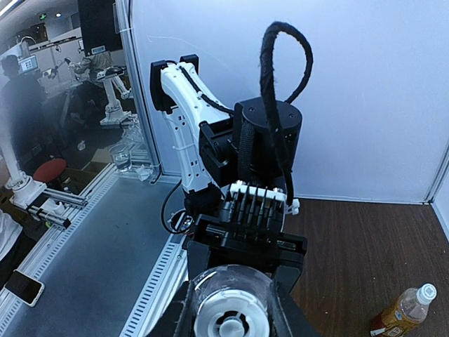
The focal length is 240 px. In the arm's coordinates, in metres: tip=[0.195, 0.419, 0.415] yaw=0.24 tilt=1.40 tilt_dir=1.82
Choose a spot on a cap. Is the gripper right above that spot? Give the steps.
Cap: at (228, 317)
Going straight down, the gripper lands at: (231, 294)
Gap right in the picture ≈ -0.001 m
Gap up in the picture ≈ -0.012 m
Picture right, in the arm's axes = (cos(yaw), sin(yaw)) = (cos(0.24), sin(0.24)) = (0.971, 0.238)
Picture up, in the arm's axes = (-sin(yaw), cos(yaw)) = (-0.238, 0.971)
Move = gap right × picture right + gap up × picture up = -0.001 × (0.971, 0.238) + (-0.012) × (-0.238, 0.971) = (0.002, -0.012) m
New position = tip + move = (0.195, 0.419) + (0.002, -0.012) = (0.197, 0.407) m
Length of the move = √(0.002² + (-0.012)²) = 0.012 m
Lined up (within 0.02 m)? 0.012 < 0.02, so yes
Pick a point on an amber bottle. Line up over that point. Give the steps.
Amber bottle: at (403, 312)
Going straight down, the gripper lands at: (231, 294)
Gap right in the picture ≈ 0.269 m
Gap up in the picture ≈ 0.041 m (measured parallel to the ground, though from here the point appears below the landing spot)
Picture right, in the arm's axes = (cos(yaw), sin(yaw)) = (cos(0.24), sin(0.24)) = (0.971, 0.238)
Picture up, in the arm's axes = (-sin(yaw), cos(yaw)) = (-0.238, 0.971)
Move = gap right × picture right + gap up × picture up = 0.269 × (0.971, 0.238) + 0.041 × (-0.238, 0.971) = (0.251, 0.104) m
New position = tip + move = (0.195, 0.419) + (0.251, 0.104) = (0.446, 0.523) m
Length of the move = √(0.251² + 0.104²) = 0.272 m
Lined up before moving (within 0.02 m)? 0.272 ≥ 0.02, so no
